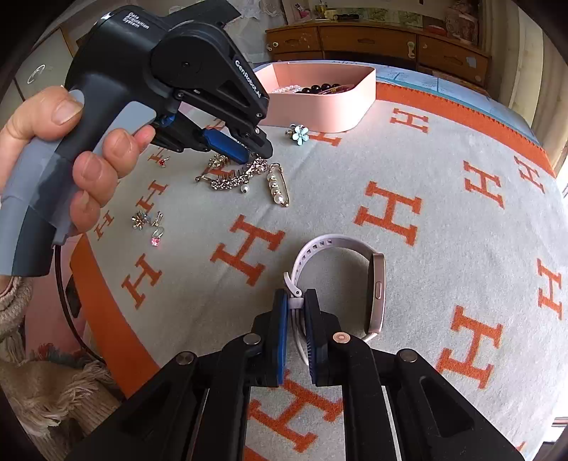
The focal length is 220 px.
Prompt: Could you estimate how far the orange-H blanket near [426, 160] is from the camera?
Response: ~16.8 centimetres

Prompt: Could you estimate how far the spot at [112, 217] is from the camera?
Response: ~24.2 centimetres

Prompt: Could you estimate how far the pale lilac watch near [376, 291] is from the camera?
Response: ~11.1 centimetres

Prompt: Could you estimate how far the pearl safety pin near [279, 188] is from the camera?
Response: ~17.8 centimetres

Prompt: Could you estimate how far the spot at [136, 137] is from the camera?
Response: ~9.1 centimetres

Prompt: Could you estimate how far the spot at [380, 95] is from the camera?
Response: ~24.1 centimetres

